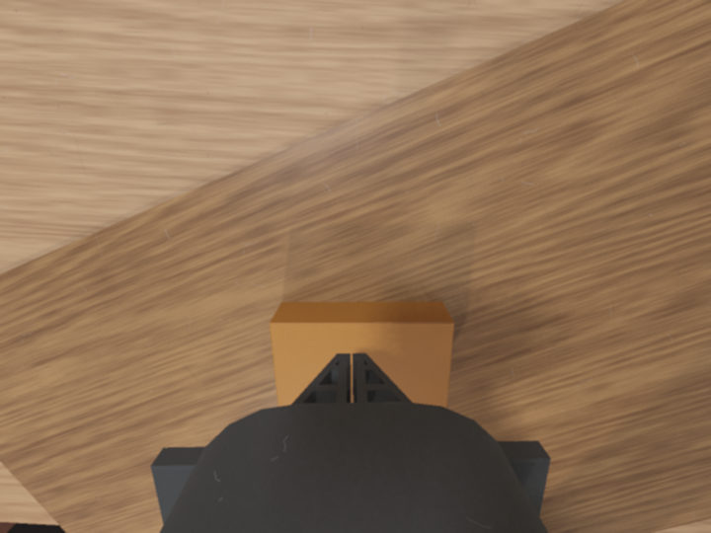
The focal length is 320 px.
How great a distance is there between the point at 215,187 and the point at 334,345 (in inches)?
3.97

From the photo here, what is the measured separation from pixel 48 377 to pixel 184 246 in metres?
0.131

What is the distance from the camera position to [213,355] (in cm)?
19.5

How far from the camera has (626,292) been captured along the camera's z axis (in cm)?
17.8

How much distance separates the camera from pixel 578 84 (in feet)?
0.486

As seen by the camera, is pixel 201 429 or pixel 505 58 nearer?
pixel 505 58

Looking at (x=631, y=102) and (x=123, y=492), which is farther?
(x=123, y=492)

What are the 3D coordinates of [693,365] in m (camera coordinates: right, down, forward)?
(0.201, 0.059, 0.191)

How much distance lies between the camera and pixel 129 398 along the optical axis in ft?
0.675

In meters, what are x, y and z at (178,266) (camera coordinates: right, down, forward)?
(-0.098, 0.000, 0.178)

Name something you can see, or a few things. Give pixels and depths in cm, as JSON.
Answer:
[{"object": "block", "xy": [372, 331], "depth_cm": 15.9}]

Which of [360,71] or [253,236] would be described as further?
[253,236]

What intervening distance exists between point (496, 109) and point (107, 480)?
1.110 feet

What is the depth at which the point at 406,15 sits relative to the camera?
143 millimetres

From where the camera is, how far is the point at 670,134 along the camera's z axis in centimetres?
15.4

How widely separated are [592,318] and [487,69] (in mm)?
145

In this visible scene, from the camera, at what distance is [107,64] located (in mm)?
151

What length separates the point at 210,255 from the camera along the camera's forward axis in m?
0.176
